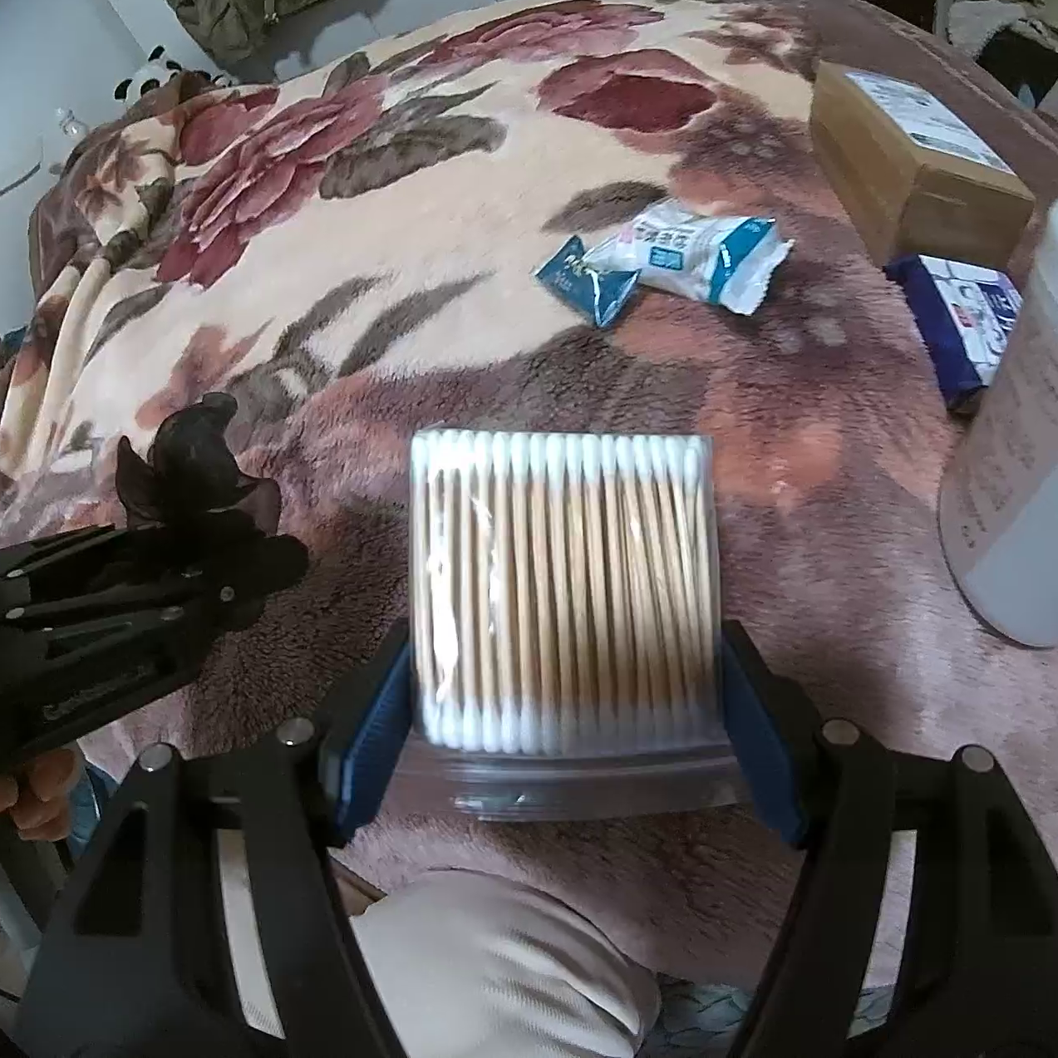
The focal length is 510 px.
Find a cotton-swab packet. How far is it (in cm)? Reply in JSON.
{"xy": [563, 574], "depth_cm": 10.3}
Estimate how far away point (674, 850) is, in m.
0.147
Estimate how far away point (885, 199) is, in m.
0.199
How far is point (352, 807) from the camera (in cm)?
6.3
